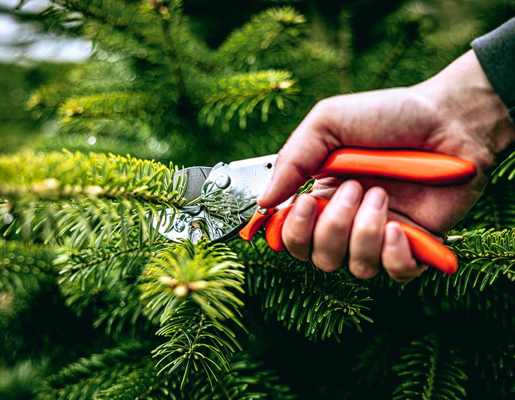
range the pruning shears at pixel x=251, y=179 to the conifer branch at pixel x=306, y=294: 3.3 inches
the conifer branch at pixel x=306, y=294 depth value: 11.3 inches
the pruning shears at pixel x=251, y=179 depth (from camera): 11.5 inches
the metal blade at pixel x=194, y=181 depth (from camera): 11.4 inches
the orange plastic grip at pixel x=413, y=234 distance from lens: 10.0 inches
measured depth of the point at x=432, y=323: 12.4 inches
